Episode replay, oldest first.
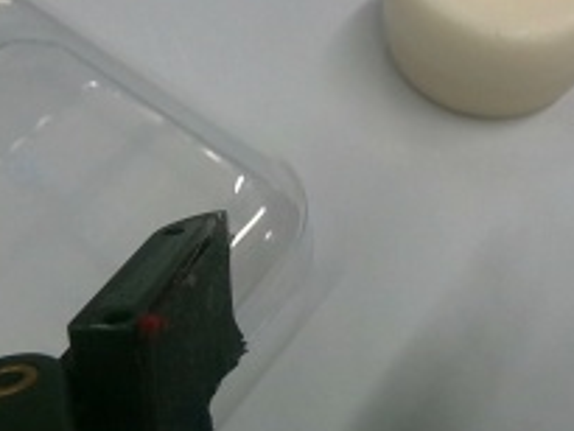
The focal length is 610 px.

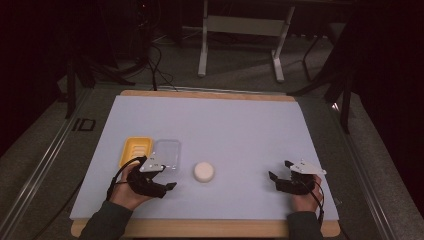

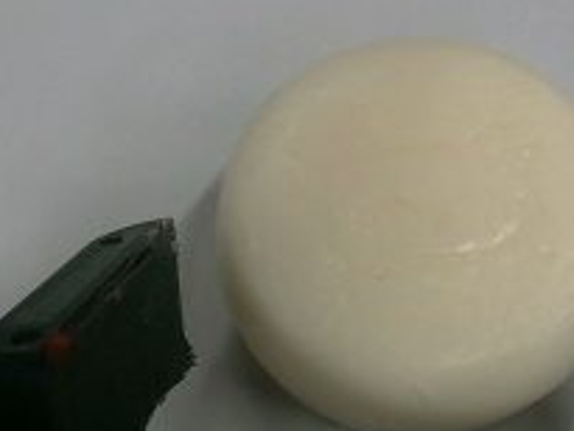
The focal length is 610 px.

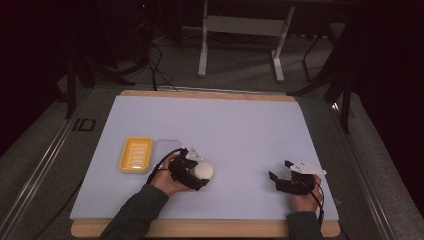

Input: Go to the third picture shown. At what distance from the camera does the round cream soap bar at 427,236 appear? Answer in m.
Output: Roughly 0.089 meters.
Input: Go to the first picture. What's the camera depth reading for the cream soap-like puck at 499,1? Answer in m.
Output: Approximately 0.159 meters.
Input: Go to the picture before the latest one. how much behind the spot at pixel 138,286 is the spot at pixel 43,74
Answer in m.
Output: It's 0.061 meters farther away.
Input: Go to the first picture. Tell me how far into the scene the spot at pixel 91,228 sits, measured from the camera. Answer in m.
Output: Approximately 0.178 meters.
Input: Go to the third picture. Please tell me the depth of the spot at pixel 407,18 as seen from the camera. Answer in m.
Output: I'd estimate 0.146 meters.
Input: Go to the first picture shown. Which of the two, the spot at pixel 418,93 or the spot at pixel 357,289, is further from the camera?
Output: Farther: the spot at pixel 418,93
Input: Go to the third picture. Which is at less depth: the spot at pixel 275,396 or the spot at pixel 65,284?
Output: The spot at pixel 65,284 is nearer the lens.
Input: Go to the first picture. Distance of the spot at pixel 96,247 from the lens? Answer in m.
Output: The camera is 0.175 meters from the spot at pixel 96,247.
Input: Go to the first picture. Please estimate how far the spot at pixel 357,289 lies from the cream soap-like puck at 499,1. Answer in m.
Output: I get 0.086 meters.
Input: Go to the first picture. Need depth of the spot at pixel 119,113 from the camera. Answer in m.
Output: Somewhere near 0.196 meters.
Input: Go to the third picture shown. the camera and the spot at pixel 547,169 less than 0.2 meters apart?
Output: yes
